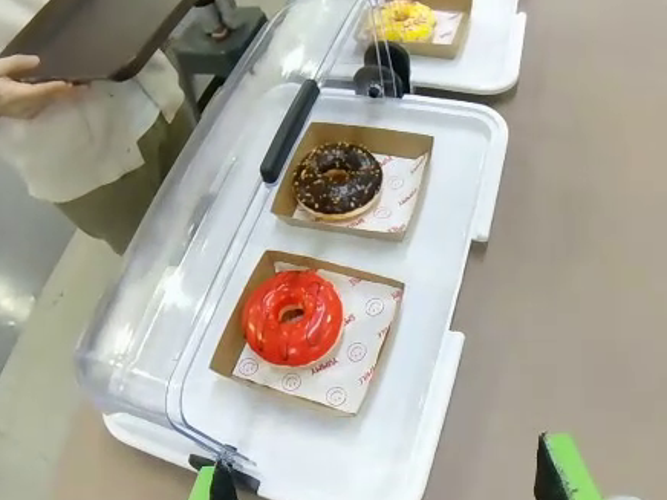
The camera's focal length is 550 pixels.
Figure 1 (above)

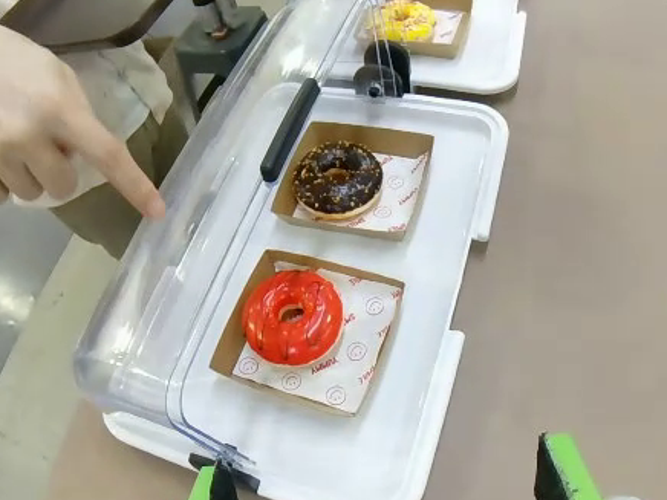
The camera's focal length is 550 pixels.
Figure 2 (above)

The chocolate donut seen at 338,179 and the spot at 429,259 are 12.4 centimeters apart.
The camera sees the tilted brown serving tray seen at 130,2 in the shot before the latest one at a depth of 54.4 centimeters.
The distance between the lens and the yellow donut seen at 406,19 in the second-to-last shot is 70.2 centimeters.
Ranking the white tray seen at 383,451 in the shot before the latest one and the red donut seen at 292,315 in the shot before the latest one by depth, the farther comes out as the red donut.
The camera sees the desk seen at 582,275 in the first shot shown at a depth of 49.8 centimeters.
